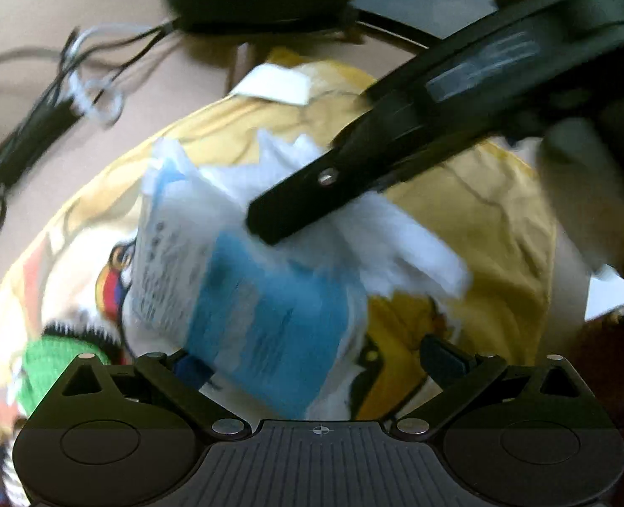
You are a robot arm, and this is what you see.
The photo places the white label at x=273, y=85 at a depth of 24.4 cm.
The distance from the camera to the yellow printed cushion at x=488, y=217 is 20.6 cm.
The yellow printed cushion at x=488, y=217 and point x=175, y=128 are 25.7 cm apart.
Of point x=329, y=416 and point x=175, y=128, the one sitting further away is point x=175, y=128.
The estimated depth of point x=311, y=106 from the camera is 25.4 cm.
Between point x=379, y=329 and point x=108, y=172, the more distant from the lens is point x=108, y=172.
The depth of point x=93, y=98 is 26.1 cm.
